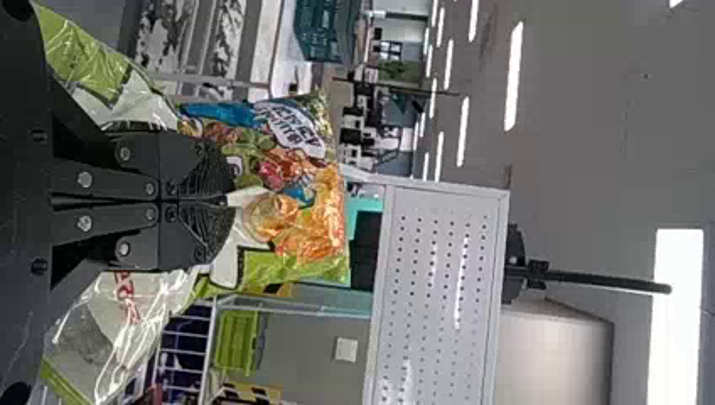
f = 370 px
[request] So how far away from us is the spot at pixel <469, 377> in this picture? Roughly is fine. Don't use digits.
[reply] Two feet.
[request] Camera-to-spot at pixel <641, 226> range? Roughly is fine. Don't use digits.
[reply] Seven feet.
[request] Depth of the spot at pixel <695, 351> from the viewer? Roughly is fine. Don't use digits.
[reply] Five feet.
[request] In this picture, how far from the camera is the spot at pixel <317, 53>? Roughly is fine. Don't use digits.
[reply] Six feet.
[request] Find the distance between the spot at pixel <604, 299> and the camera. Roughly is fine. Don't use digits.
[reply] Seven feet.
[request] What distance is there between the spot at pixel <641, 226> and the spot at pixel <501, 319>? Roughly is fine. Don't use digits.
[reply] Three feet.
